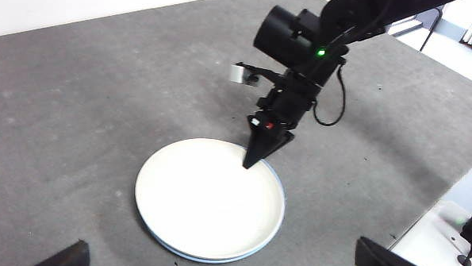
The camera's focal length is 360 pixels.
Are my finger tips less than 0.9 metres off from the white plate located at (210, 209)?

yes

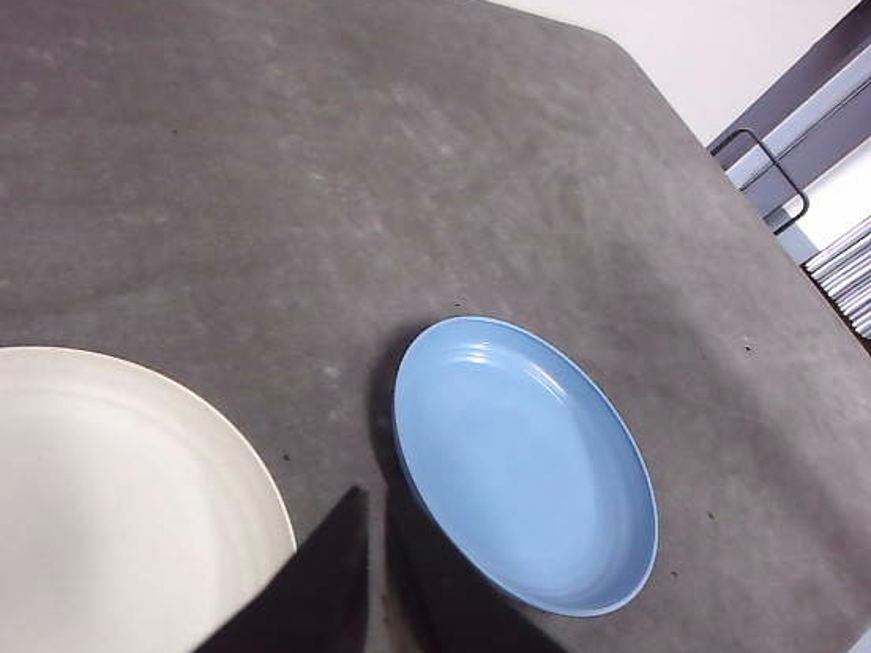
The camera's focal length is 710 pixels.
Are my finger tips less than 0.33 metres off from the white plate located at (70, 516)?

yes

